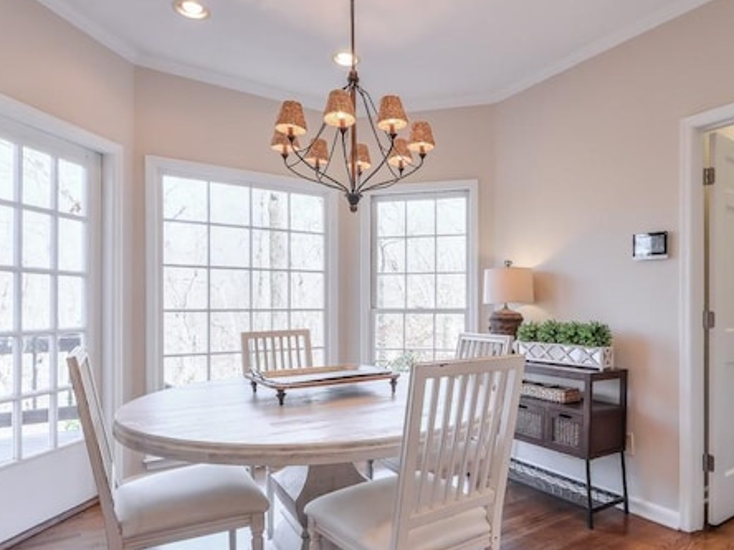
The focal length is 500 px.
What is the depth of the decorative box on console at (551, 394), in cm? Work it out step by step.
Edge pixels: (521, 389), (581, 397)
Physical size ~ 35.2 cm
Apparent size = sqrt((581 - 521)**2 + (397 - 389)**2) = 61 px
Distance from the camera = focal length * physical size / apparent size = 500 * 35.2 / 61 = 288.5 cm
